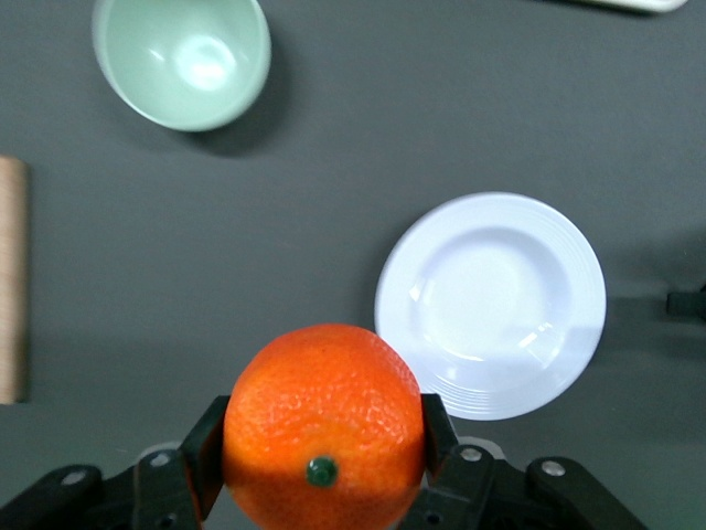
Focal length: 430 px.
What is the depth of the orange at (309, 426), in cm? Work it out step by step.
Physical span ≈ 6.2 cm
Edges: (224, 426), (423, 426)
Span in the image = 423 − 224 = 199 px
Depth = focal length × physical span / span in the image = 430 × 6.2 / 199 = 13.4 cm
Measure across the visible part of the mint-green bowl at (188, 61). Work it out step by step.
Physical span ≈ 13.4 cm
Edges: (99, 65), (269, 65)
Span in the image = 269 − 99 = 170 px
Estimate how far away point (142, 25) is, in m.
0.36
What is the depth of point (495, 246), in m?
0.42
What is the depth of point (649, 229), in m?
0.44
